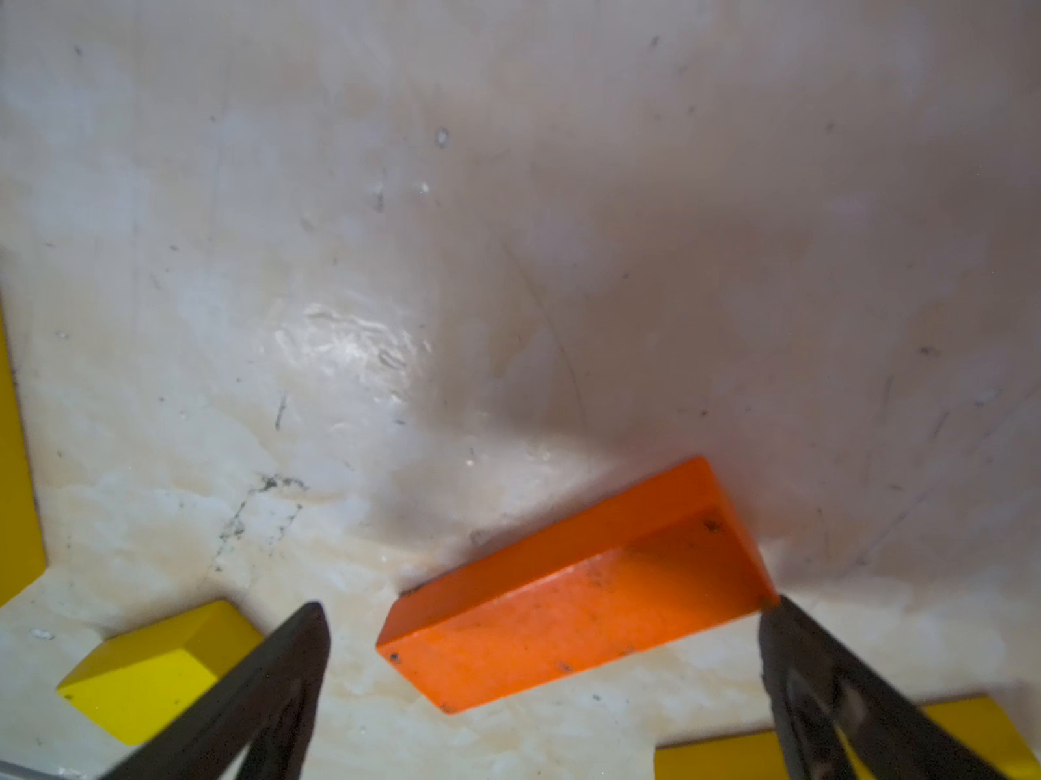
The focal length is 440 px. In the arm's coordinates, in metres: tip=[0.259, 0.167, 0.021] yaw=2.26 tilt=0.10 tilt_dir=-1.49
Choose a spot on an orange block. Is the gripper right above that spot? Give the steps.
Orange block: pixel (646, 570)
Going straight down, the gripper lands at: (536, 627)
Error right in the picture ≈ 0.021 m
Error up in the picture ≈ 0.018 m
Picture right, in the arm's axes = (cos(yaw), sin(yaw)) = (cos(2.26), sin(2.26)) = (-0.636, 0.772)
Picture up, in the arm's axes = (-sin(yaw), cos(yaw)) = (-0.772, -0.636)
Move = error right × picture right + error up × picture up = 0.021 × (-0.636, 0.772) + 0.018 × (-0.772, -0.636) = (-0.027, 0.005) m
Target = tip + move = (0.259, 0.167) + (-0.027, 0.005) = (0.232, 0.172) m
Distance to move = √((-0.027)² + 0.005²) = 0.027 m
Lined up (within 0.02 m)? 0.027 ≥ 0.02, so no
